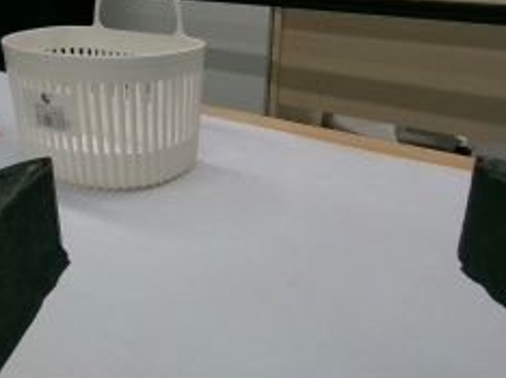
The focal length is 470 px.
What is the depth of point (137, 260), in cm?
26.8
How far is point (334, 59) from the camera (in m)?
1.469
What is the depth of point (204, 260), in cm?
26.9
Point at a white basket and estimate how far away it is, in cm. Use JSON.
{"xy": [104, 81], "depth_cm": 30.8}
